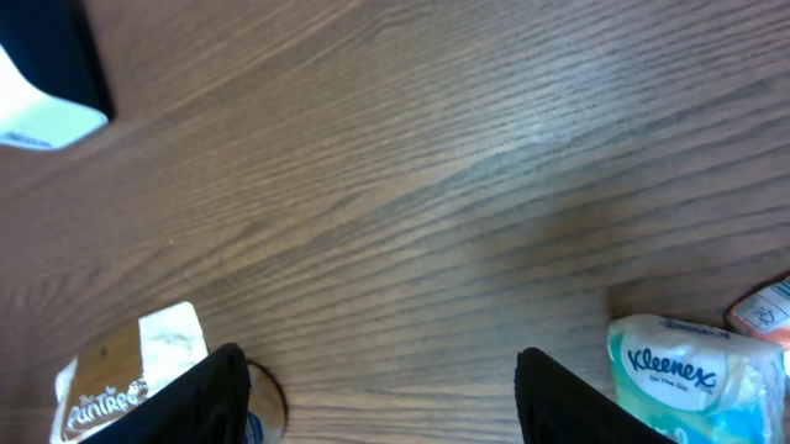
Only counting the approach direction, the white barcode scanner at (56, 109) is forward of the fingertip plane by 8.1 in.
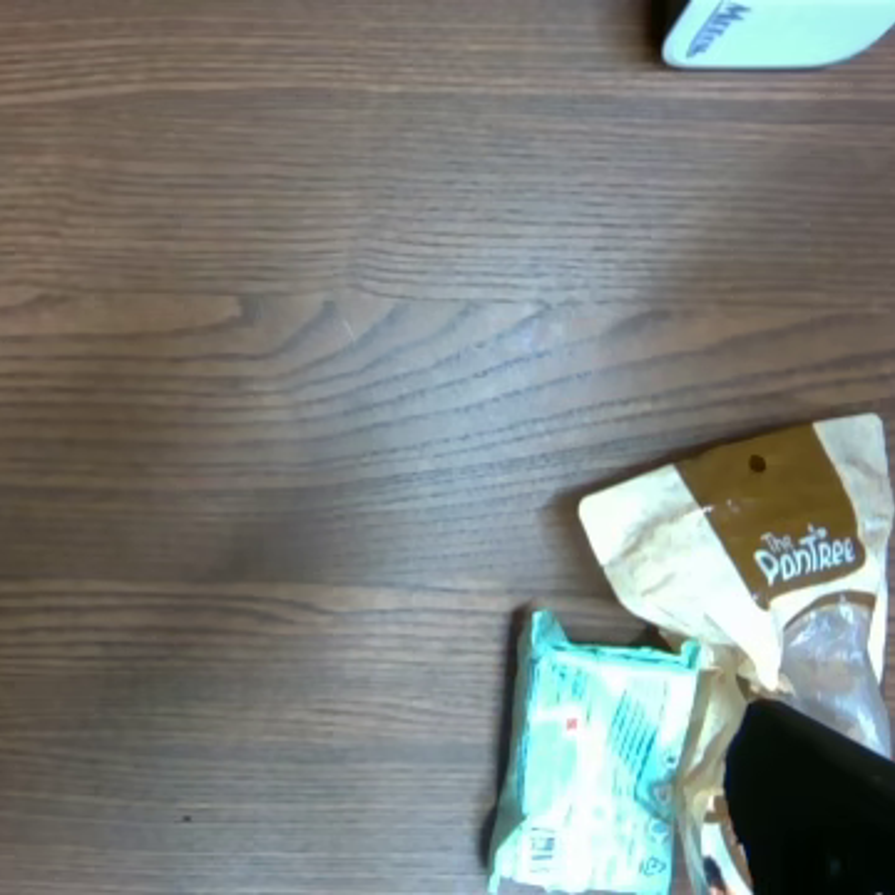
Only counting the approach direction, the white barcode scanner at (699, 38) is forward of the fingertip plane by 11.3 in.
